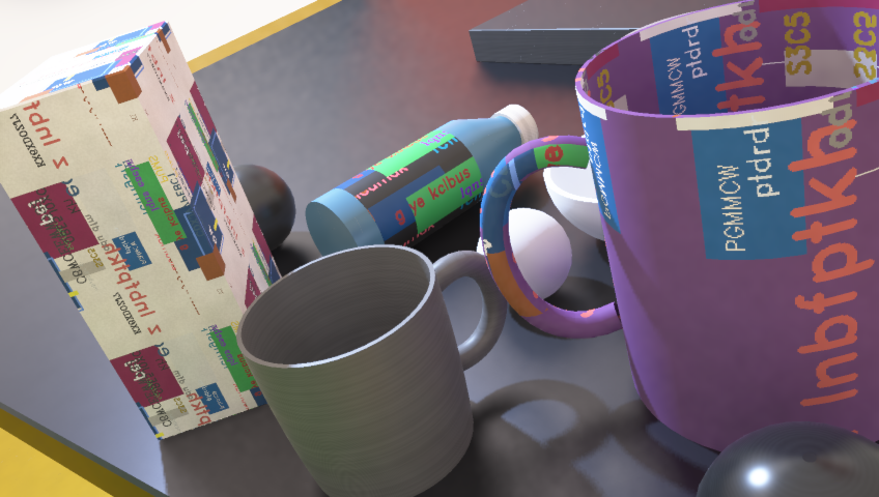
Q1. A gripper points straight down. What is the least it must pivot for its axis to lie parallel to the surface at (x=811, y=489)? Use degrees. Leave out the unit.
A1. 73

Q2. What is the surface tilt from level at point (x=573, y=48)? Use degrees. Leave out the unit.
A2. 90

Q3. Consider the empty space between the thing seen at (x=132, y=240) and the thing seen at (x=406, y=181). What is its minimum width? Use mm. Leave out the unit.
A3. 24

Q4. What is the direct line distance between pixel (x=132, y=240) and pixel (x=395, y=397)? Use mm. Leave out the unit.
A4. 125

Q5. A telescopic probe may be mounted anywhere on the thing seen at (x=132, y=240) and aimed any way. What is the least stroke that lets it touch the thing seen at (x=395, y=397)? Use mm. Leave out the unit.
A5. 30

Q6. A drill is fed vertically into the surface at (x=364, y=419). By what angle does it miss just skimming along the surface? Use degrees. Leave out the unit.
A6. 2

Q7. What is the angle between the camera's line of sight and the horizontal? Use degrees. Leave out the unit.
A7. 28

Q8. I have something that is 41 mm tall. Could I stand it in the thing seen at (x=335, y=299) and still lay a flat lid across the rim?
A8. yes

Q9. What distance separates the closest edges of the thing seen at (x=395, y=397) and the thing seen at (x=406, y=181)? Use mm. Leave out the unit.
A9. 78

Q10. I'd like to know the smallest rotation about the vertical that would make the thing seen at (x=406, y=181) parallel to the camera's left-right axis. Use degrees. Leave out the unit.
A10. 42

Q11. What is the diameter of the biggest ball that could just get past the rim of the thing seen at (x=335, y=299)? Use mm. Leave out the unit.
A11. 68

